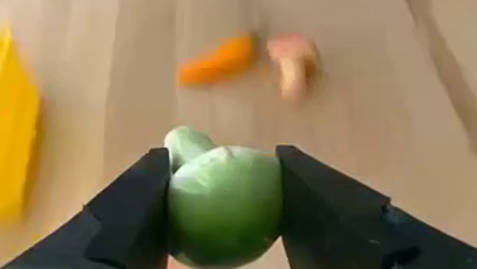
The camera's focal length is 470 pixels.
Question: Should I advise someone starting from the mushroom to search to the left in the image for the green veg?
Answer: Yes.

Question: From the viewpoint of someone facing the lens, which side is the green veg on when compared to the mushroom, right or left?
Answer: Right.

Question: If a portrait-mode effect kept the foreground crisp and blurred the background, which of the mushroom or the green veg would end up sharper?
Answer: The green veg.

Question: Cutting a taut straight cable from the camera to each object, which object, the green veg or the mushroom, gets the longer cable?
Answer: The mushroom.

